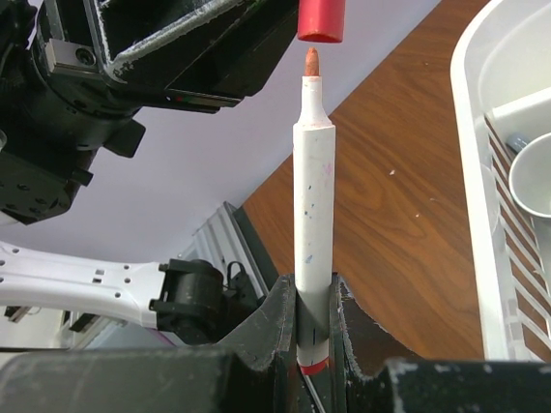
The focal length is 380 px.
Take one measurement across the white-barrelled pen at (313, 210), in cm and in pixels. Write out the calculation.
True size ≈ 1.2 cm
Opposite edges: (294, 210), (333, 210)
Size in pixels = 333 − 294 = 39 px
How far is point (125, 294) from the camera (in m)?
0.41
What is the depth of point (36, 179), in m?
0.23
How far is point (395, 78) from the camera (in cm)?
61.5
